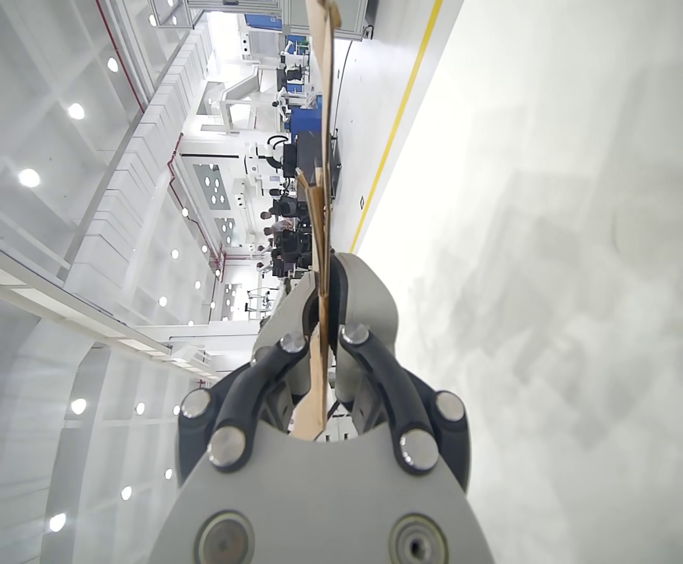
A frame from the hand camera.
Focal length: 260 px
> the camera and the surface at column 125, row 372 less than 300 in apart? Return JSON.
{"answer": true}
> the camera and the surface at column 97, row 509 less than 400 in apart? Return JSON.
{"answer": true}
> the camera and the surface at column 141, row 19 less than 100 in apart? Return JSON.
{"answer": false}
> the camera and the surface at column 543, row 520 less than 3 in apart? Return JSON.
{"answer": false}
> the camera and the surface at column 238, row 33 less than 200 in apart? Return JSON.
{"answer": false}
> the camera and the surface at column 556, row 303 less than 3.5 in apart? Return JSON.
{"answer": false}
